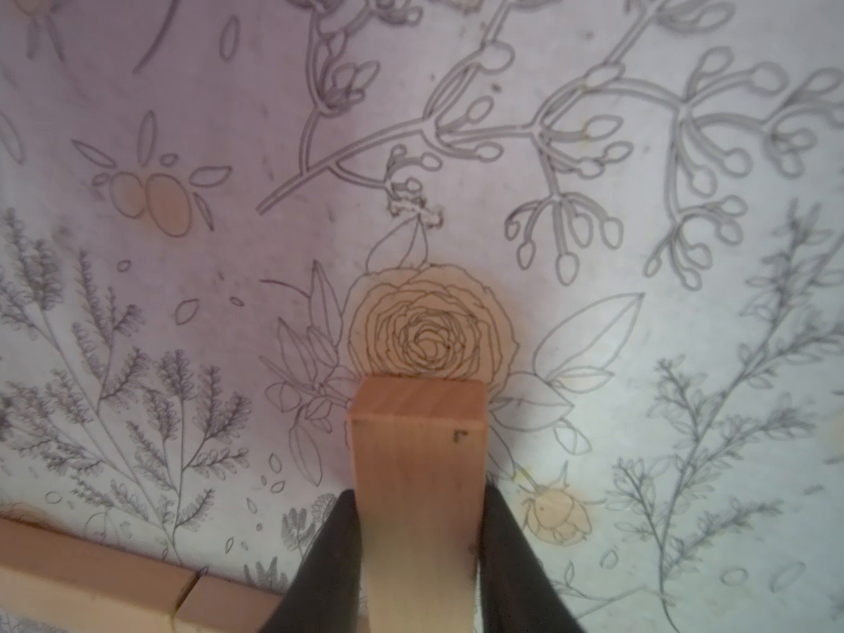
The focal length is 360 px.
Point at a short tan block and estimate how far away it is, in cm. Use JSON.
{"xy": [71, 583], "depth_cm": 12.5}
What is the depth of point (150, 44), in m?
0.068
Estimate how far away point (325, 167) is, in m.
0.072
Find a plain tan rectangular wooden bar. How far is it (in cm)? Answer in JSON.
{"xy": [419, 420], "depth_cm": 7.5}
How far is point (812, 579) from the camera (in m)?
0.091
